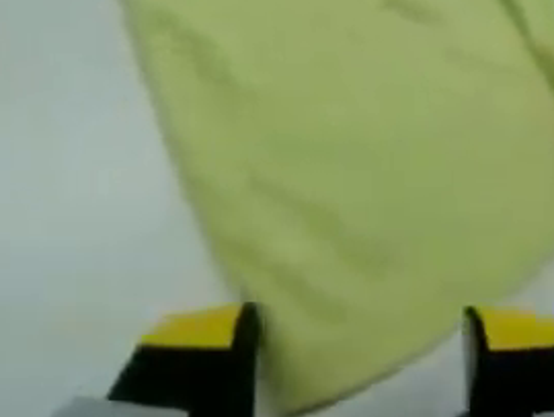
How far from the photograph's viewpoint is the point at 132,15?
15.3cm

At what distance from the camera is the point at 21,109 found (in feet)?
0.43

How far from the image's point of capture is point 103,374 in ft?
0.38

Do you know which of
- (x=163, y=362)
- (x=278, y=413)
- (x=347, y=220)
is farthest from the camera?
(x=347, y=220)

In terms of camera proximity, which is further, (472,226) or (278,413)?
(472,226)

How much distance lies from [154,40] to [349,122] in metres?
0.08

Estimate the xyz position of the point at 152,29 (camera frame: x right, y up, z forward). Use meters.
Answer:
(-0.049, 0.065, 0.152)

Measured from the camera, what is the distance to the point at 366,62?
173 mm

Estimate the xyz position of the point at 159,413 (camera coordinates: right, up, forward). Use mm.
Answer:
(-22, -37, 71)

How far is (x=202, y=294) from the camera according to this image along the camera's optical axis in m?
0.13

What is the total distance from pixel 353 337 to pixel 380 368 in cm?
1.4

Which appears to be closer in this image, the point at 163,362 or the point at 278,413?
the point at 163,362

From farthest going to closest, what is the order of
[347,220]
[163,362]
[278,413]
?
[347,220] > [278,413] > [163,362]

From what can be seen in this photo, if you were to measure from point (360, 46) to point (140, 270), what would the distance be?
0.13m

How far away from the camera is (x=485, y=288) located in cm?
15.3

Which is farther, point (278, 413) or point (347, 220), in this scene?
point (347, 220)

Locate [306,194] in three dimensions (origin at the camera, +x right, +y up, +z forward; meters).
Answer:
(0.010, 0.005, 0.146)

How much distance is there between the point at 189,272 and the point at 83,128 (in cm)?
5.9

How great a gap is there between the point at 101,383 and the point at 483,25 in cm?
24.1

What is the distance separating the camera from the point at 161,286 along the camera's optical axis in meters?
0.13

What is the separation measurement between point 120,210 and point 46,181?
27 millimetres

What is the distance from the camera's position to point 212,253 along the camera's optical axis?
13.4cm

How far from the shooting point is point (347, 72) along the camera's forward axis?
0.552ft
